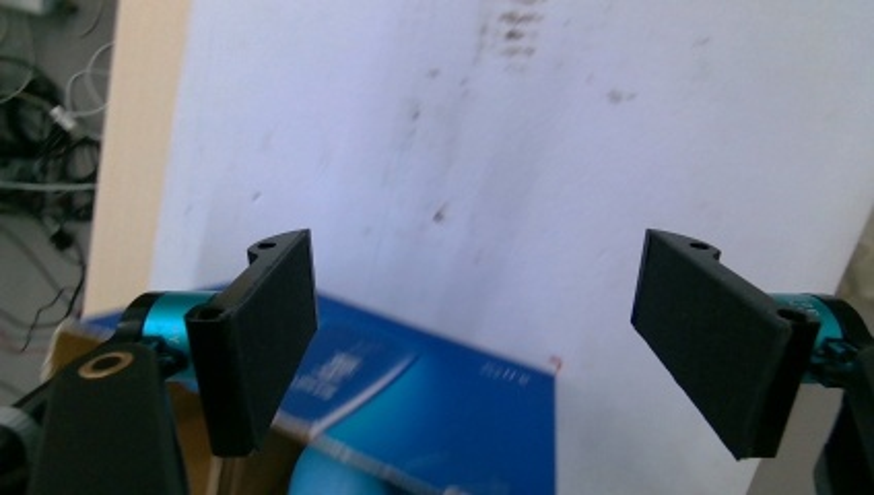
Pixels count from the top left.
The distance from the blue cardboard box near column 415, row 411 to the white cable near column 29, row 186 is 147.2 cm.
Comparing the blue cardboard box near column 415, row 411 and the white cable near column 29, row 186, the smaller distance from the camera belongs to the blue cardboard box.
